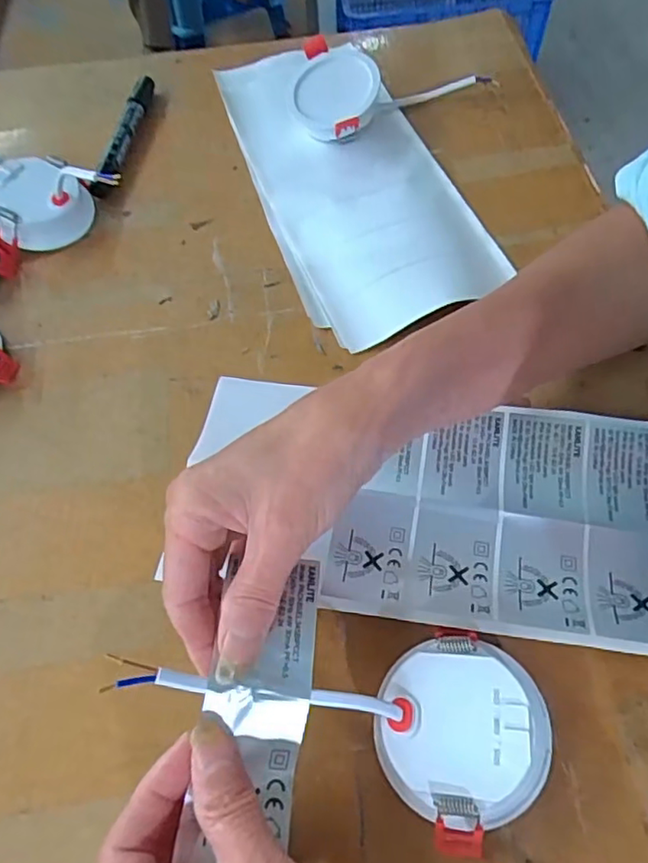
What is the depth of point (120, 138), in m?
0.467
